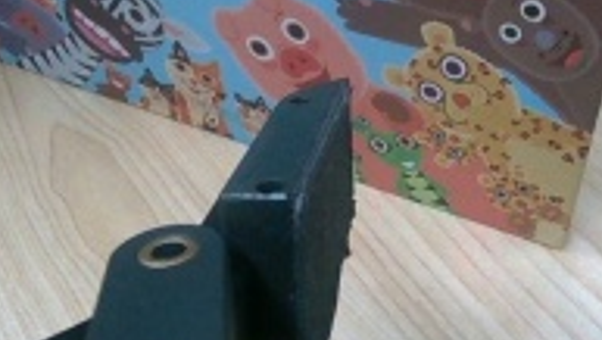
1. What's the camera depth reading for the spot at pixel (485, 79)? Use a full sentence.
The image puts the spot at pixel (485, 79) at a depth of 177 mm.
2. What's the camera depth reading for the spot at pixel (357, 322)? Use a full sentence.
The image puts the spot at pixel (357, 322) at a depth of 209 mm.
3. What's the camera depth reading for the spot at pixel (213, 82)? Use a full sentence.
The image puts the spot at pixel (213, 82) at a depth of 244 mm.
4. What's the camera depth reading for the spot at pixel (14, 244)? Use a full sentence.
The image puts the spot at pixel (14, 244) at a depth of 245 mm.
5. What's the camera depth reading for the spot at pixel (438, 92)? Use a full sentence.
The image puts the spot at pixel (438, 92) at a depth of 190 mm.
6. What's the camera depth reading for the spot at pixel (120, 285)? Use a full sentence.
The image puts the spot at pixel (120, 285) at a depth of 71 mm.
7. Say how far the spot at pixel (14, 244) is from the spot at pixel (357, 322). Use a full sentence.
Measured point to point, the spot at pixel (14, 244) and the spot at pixel (357, 322) are 117 mm apart.
